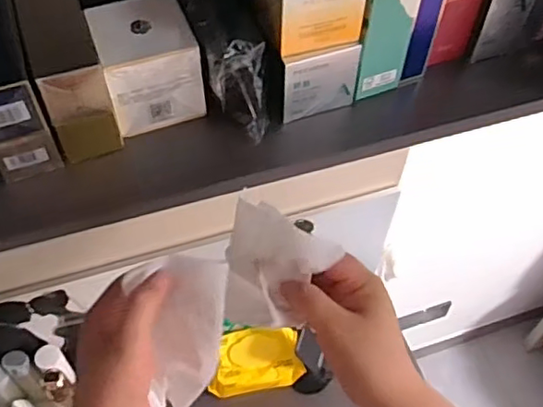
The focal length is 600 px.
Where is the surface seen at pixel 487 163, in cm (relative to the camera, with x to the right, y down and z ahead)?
(65.9, -12.1, 182.3)

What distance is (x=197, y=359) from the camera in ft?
1.37

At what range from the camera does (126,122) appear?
498 millimetres

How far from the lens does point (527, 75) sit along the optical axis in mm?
592

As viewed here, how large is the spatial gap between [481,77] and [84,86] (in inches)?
14.87

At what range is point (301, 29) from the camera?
18.07 inches

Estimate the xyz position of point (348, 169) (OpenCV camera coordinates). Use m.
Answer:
(0.145, -0.064, 1.119)

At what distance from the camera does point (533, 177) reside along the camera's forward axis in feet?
5.69

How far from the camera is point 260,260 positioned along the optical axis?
43.5cm

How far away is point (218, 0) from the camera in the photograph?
1.605ft

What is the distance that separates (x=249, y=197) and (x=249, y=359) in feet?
1.10

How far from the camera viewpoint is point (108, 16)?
1.600ft

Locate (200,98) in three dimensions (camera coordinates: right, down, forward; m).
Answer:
(-0.061, -0.091, 0.516)

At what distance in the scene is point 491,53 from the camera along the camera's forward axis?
574 mm

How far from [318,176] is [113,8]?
677 mm

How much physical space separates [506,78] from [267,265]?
33.0cm

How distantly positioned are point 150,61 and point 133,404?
0.834 feet
